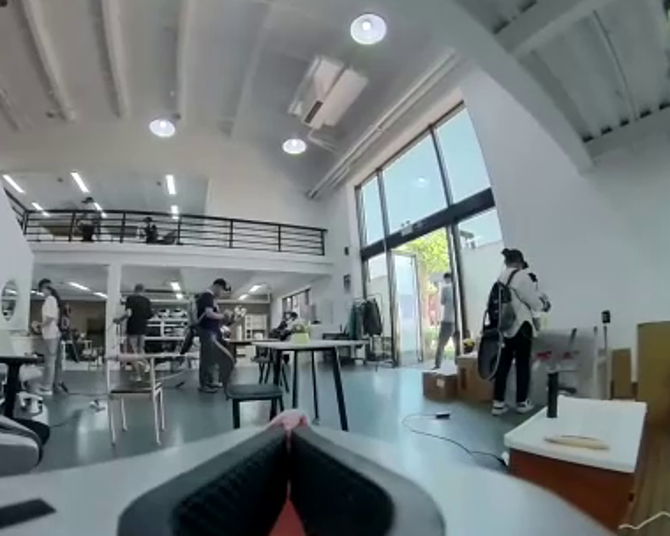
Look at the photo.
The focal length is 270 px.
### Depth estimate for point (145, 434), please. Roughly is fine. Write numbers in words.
one hundred fifty-two centimetres

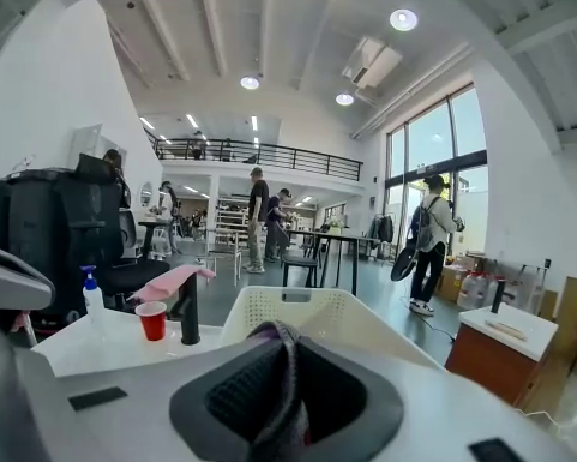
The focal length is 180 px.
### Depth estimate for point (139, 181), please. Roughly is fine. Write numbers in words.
two hundred ninety-nine centimetres

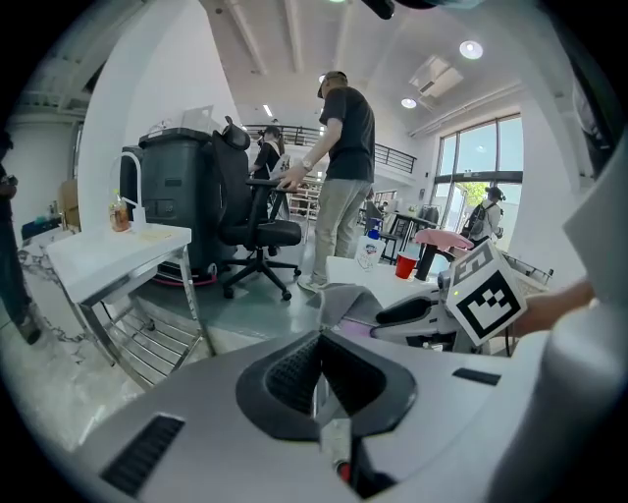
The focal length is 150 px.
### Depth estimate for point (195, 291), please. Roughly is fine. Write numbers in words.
eighty-five centimetres

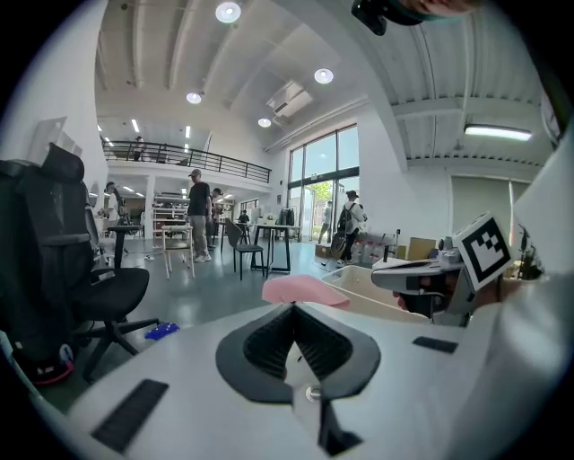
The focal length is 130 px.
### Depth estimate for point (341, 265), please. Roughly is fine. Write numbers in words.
two hundred sixty-three centimetres

